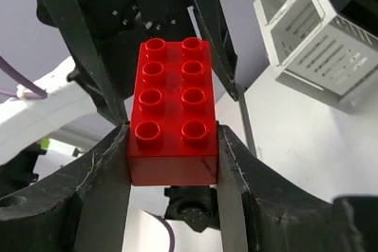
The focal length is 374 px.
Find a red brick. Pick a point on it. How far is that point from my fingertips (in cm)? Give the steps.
Where the fingertips would meet: pixel (174, 130), depth ≈ 14.9 cm
Red brick: pixel (173, 111), depth ≈ 13.9 cm
Ahead = object depth − fingertip depth = 13.9 − 14.9 = -1.0 cm
Right of the fingertips ≈ 0.0 cm
Down from the fingertips ≈ -0.9 cm
Total distance = √(ahead² + right² + down²) = √((-1.0)² + 0.0² + (-0.9)²) = 1.3 cm
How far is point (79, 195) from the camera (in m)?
0.078
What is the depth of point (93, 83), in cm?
28.0
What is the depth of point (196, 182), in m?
0.137
